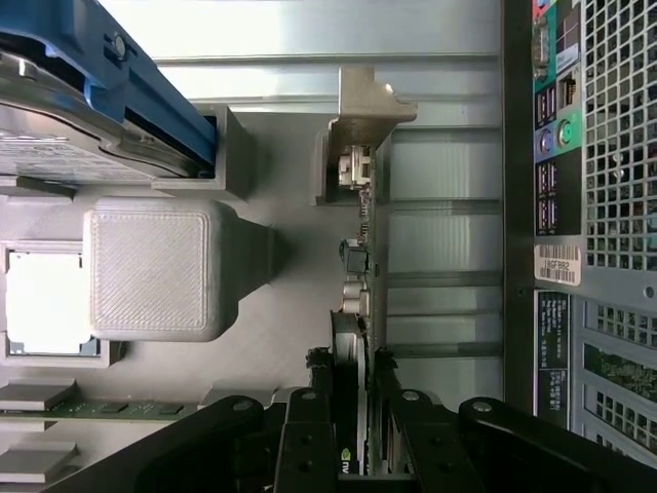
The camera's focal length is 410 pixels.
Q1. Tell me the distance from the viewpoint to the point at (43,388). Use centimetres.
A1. About 21.8 centimetres

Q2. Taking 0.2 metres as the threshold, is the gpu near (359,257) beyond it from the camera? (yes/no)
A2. No

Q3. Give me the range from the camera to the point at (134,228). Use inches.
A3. About 3.1 inches

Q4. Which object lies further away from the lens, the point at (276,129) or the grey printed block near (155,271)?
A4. The point at (276,129)

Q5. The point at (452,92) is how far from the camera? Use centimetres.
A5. About 21.9 centimetres

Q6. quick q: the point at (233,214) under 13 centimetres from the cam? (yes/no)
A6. Yes

